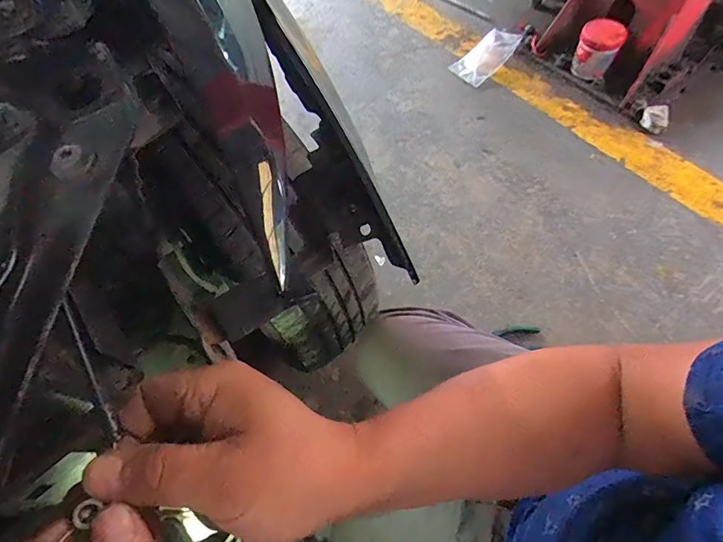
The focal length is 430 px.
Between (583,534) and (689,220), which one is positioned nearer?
(583,534)

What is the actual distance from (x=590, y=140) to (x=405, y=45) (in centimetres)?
61.8

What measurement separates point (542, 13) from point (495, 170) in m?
0.588

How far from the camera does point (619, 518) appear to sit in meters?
0.317

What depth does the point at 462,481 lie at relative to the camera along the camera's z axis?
0.257 metres

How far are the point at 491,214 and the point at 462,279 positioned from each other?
19.4cm

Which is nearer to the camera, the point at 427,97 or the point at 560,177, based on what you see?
the point at 560,177

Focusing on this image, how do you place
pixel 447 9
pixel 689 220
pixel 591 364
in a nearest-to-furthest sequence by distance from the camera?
1. pixel 591 364
2. pixel 689 220
3. pixel 447 9

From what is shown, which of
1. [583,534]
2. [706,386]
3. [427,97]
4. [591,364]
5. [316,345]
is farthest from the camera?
[427,97]

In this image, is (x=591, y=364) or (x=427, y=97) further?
(x=427, y=97)

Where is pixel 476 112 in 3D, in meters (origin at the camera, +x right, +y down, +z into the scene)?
(0.323, -0.446, 1.200)

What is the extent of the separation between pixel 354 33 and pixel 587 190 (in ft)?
2.742

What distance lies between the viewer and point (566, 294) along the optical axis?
94.4cm

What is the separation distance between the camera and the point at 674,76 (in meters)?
1.125

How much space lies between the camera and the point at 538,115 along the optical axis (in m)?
1.178

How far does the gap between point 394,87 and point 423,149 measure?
0.243m

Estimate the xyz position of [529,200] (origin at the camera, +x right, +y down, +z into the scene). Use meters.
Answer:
(0.424, -0.178, 1.077)

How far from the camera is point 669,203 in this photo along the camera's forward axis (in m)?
1.043

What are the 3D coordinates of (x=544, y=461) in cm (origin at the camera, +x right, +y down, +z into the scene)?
(11.8, 12.3, 27.5)

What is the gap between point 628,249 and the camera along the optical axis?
978mm

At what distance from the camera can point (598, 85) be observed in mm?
1149

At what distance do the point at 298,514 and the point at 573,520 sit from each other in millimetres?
267

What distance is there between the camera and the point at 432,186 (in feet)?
3.678
